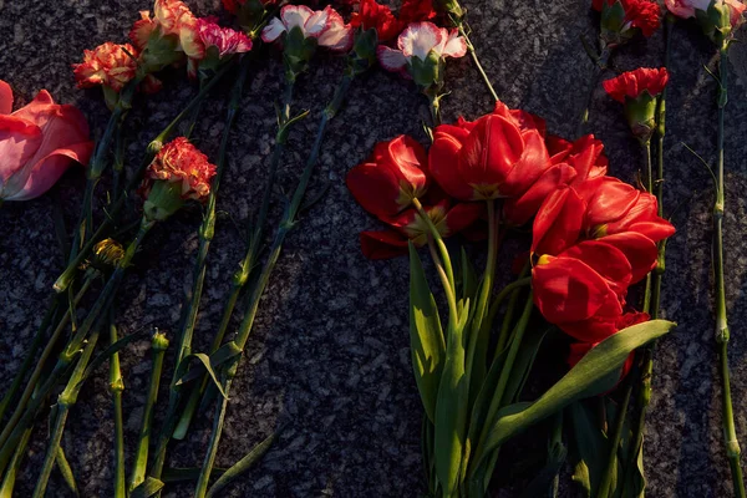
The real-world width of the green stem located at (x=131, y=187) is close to 5 mm.
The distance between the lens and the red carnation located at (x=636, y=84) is 844 mm.
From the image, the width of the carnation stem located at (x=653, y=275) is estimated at 5 mm.
